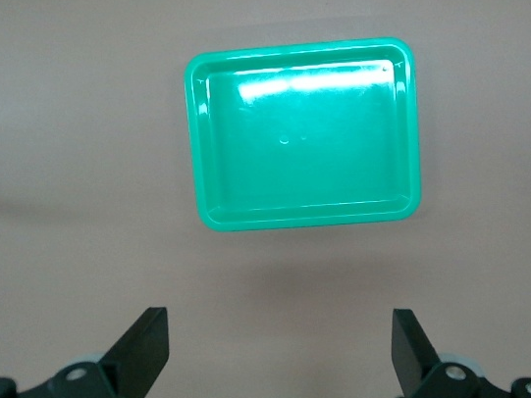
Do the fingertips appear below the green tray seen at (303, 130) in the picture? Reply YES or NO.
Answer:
YES.
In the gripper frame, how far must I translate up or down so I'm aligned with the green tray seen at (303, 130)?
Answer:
Up: 91 millimetres.
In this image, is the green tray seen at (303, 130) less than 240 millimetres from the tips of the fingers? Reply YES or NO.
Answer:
NO.
